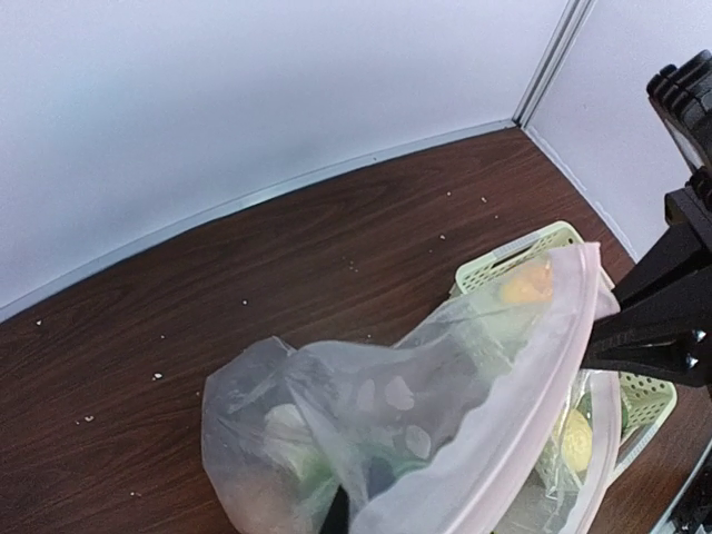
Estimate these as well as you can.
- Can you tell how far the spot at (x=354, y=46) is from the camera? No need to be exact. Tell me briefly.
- Roughly 40 cm from the viewpoint.
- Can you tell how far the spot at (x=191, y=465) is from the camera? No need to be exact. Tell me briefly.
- Roughly 34 cm from the viewpoint.
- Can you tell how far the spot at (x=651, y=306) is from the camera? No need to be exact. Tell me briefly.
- Roughly 12 cm from the viewpoint.
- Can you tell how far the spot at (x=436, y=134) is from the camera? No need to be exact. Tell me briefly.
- Roughly 63 cm from the viewpoint.
